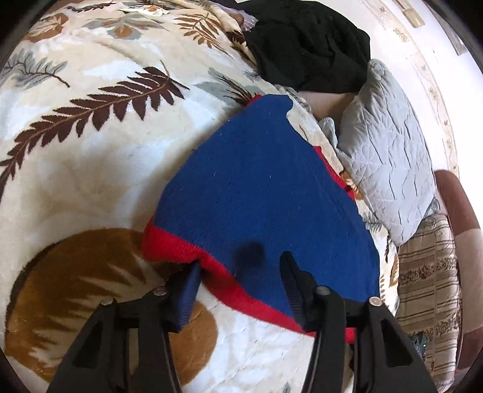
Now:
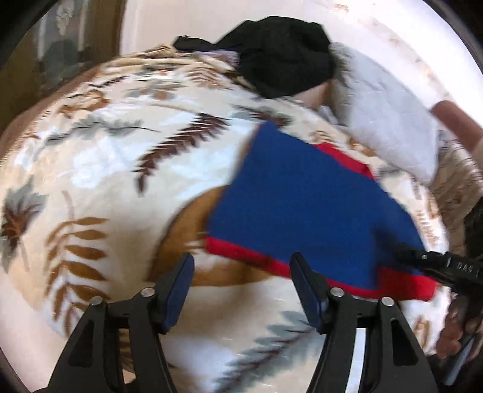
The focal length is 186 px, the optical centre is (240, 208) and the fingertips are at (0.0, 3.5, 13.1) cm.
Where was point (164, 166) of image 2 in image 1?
[31, 160]
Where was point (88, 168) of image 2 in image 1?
out of view
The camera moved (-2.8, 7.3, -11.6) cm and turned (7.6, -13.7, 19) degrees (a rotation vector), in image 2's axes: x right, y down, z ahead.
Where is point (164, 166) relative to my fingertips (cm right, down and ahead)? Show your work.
Match in image 1: (31, 160)
Lens distortion: too large to triangulate
Depth ≈ 20.7 cm
Right of the camera ≈ -9.2 cm
Down from the camera ≈ -5.1 cm
From the fingertips = (right, down, depth) - fingertips = (-9.2, -5.1, 20.7) - (0.0, 3.5, 13.1) = (-9.2, -8.6, 7.6) cm
Would closing now pinch that exact spot? no
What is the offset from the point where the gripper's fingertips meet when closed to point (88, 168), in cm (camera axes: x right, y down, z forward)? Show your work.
Match in image 1: out of view, so can't triangulate
Depth ≈ 16.8 cm
Right of the camera ≈ -18.7 cm
Down from the camera ≈ -4.9 cm
From the fingertips = (right, down, depth) - fingertips = (-18.7, -4.9, 16.8) - (0.0, 3.5, 13.1) = (-18.7, -8.4, 3.7) cm
Would closing now pinch that exact spot? no
